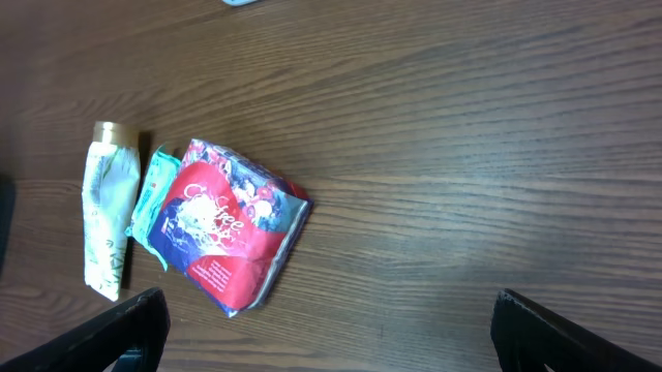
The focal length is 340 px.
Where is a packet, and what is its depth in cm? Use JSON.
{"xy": [231, 218], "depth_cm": 29.2}
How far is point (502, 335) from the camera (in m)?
0.089
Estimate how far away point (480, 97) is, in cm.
28.5
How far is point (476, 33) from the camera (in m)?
0.294
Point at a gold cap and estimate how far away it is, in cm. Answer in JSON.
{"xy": [114, 133], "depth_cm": 39.9}
